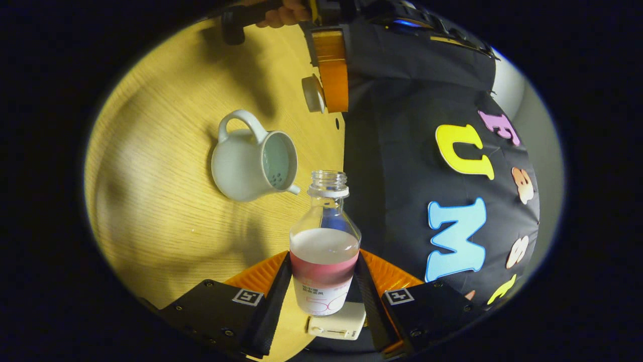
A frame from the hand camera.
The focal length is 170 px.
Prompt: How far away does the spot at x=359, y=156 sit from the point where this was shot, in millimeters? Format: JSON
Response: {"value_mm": 633}

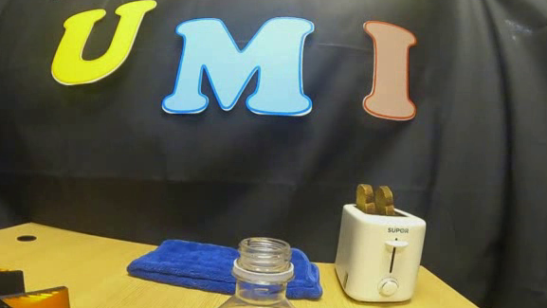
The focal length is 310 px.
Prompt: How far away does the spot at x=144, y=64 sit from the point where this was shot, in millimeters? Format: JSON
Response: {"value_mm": 688}

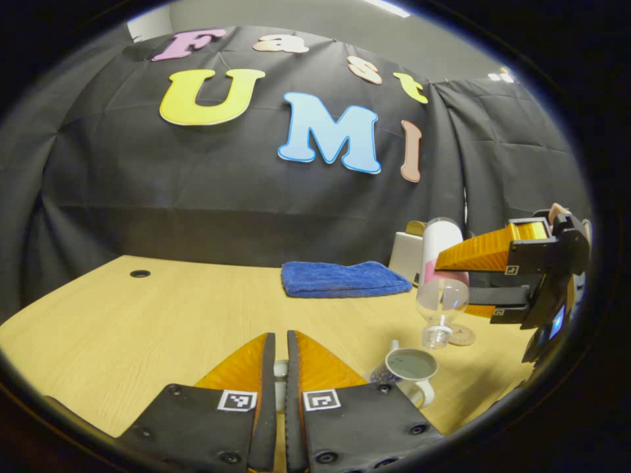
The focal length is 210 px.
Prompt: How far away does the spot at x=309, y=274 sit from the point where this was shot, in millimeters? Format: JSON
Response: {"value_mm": 544}

